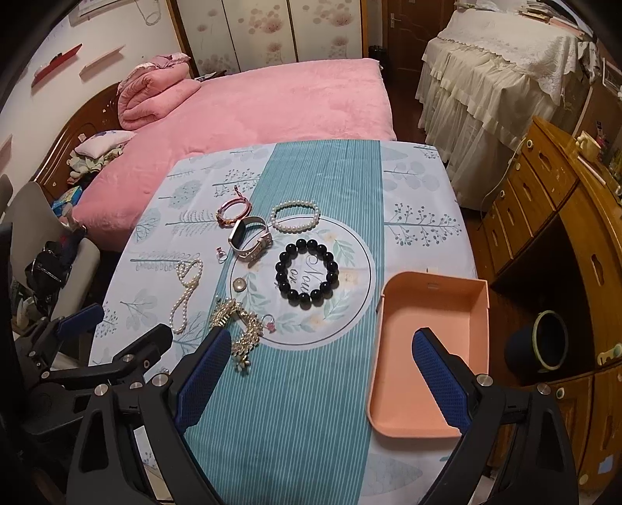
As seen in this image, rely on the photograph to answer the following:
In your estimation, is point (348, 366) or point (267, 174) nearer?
point (348, 366)

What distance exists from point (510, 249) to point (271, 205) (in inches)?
37.79

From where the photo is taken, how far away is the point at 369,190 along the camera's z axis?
15.21 inches

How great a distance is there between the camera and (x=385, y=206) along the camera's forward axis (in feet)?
1.20

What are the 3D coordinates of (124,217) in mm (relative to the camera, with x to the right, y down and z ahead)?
(-787, -201, 698)

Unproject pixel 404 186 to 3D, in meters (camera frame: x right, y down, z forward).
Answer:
(0.148, -0.143, 0.386)

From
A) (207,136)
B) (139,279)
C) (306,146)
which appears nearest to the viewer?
(139,279)

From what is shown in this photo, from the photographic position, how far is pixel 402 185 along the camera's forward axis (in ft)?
1.27

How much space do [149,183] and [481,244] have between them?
157.0 centimetres

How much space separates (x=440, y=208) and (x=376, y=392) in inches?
11.80

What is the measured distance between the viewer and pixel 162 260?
14.18 inches

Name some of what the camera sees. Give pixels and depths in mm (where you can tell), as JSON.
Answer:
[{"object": "black bead bracelet", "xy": [307, 274]}, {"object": "pearl necklace", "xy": [186, 292]}, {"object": "empty pink tray", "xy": [403, 353], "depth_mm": 255}, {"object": "pearl bracelet", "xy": [296, 216]}, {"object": "watch", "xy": [251, 238], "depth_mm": 359}, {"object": "gold hair comb", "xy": [239, 326], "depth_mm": 291}]

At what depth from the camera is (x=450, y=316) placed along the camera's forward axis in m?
0.27

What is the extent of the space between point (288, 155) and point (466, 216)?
3.625ft

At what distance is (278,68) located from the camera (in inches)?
53.03

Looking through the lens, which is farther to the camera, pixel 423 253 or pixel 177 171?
pixel 177 171

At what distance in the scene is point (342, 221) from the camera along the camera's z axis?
358 millimetres

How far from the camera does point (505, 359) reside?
0.77 metres
